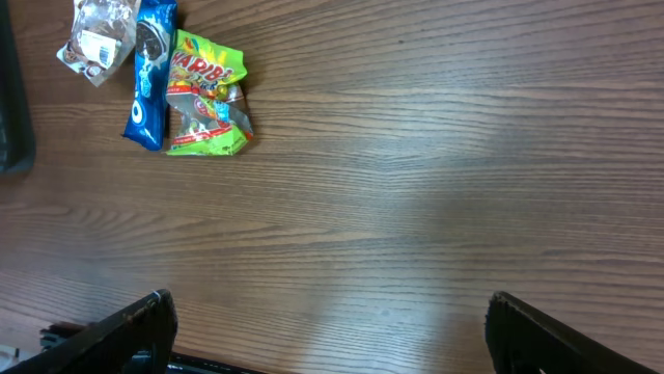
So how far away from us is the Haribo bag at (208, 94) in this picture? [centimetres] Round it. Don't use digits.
thirty-eight centimetres

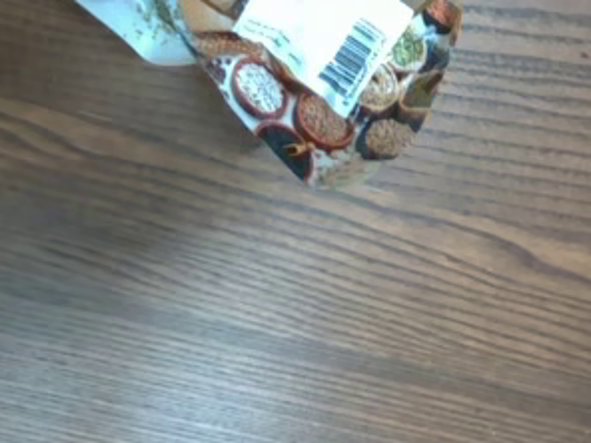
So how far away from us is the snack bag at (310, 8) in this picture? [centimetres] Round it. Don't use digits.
twenty centimetres

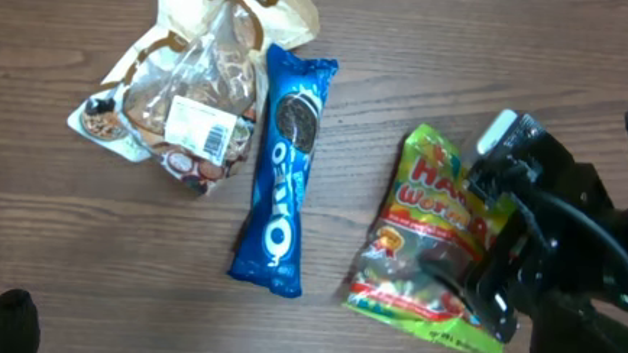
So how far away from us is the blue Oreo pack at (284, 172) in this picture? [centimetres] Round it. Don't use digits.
thirty-six centimetres

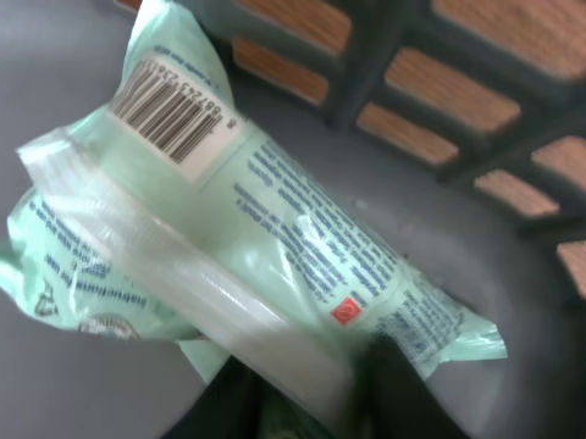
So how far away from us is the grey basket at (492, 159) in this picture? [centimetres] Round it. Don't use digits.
nine centimetres

